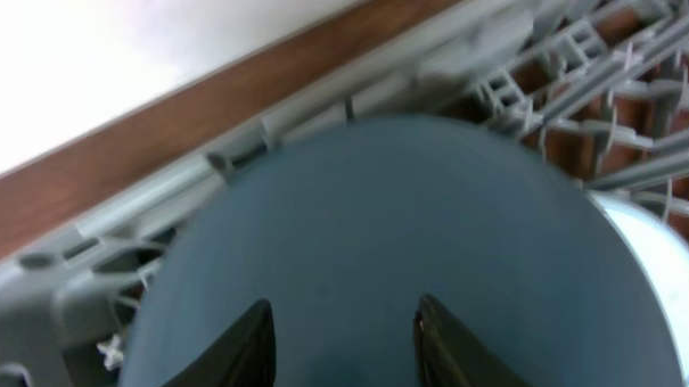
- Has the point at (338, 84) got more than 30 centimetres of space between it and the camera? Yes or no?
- no
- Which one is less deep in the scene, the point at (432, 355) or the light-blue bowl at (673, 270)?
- the point at (432, 355)
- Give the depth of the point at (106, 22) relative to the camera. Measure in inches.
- 7.8 inches
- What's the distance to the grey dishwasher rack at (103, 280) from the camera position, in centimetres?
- 21.4 centimetres
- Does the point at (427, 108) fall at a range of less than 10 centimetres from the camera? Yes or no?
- no
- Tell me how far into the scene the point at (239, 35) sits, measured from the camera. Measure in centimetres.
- 25.8 centimetres
